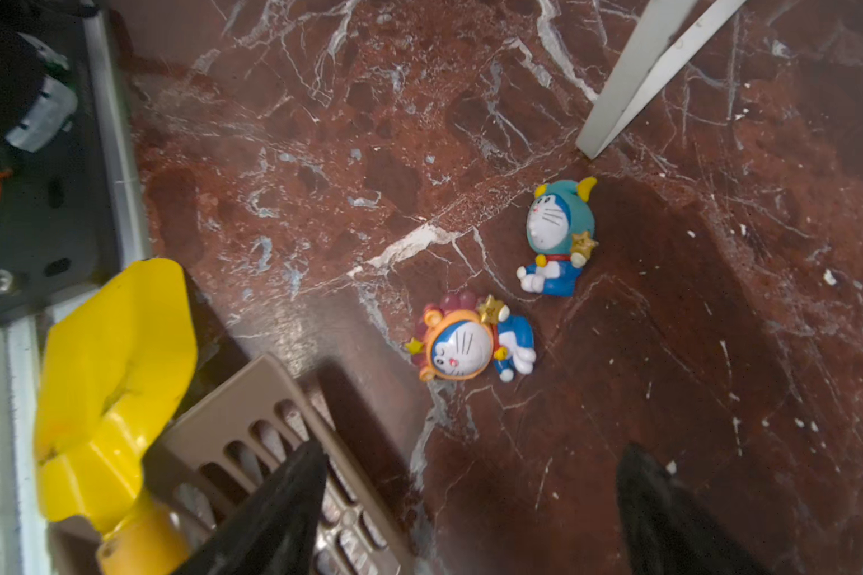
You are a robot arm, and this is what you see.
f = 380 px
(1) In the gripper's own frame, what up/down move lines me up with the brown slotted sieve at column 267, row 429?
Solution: Down: 43 mm
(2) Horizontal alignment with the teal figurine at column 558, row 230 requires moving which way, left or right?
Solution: Right
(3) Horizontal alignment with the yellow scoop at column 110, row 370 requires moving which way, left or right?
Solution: Left
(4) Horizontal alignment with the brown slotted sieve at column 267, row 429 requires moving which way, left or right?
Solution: Left
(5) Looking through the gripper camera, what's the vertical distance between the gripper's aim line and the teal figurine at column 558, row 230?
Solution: Up: 22 mm
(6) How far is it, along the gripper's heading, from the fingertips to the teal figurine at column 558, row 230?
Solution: 79 mm
